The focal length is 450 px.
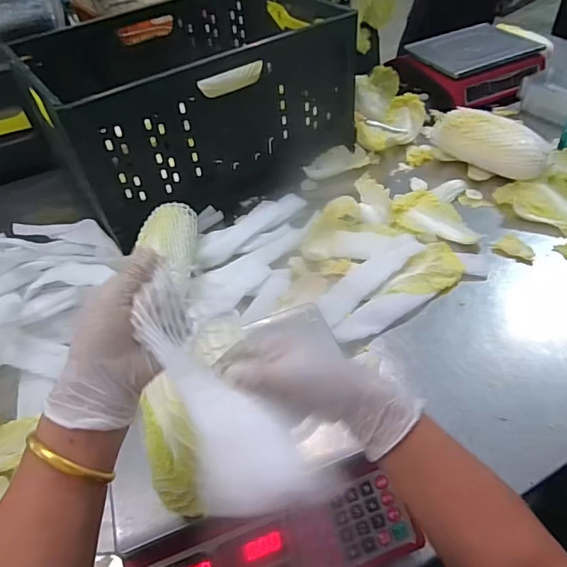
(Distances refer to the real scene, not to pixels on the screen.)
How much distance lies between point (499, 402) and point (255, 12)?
42.24 inches

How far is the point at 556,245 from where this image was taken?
2.641 feet

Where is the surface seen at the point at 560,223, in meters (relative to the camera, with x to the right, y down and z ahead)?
(0.507, -0.109, 0.814)

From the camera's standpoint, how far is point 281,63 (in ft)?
2.809

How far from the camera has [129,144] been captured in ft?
2.546

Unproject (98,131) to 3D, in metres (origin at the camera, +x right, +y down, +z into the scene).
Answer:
(-0.297, -0.244, 0.734)

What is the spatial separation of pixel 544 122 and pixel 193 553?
121.9 cm

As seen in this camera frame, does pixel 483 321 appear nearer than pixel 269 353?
No

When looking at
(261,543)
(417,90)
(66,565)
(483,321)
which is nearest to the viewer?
(66,565)

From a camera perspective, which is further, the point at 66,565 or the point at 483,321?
the point at 483,321

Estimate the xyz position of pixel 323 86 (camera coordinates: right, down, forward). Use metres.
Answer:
(0.083, -0.404, 0.926)

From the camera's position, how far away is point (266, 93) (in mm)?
877

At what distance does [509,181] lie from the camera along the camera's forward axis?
0.954 metres

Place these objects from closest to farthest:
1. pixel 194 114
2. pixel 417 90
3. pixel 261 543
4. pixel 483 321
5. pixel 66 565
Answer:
pixel 66 565, pixel 261 543, pixel 483 321, pixel 194 114, pixel 417 90

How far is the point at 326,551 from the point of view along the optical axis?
1.494ft

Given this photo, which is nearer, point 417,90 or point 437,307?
point 437,307

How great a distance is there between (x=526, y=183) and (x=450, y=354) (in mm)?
486

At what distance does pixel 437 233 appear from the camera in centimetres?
85.8

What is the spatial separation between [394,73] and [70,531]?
4.395 ft

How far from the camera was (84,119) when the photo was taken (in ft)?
2.340

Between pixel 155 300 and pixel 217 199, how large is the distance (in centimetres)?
64.3

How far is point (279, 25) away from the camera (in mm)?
1090

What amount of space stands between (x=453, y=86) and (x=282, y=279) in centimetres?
71.3
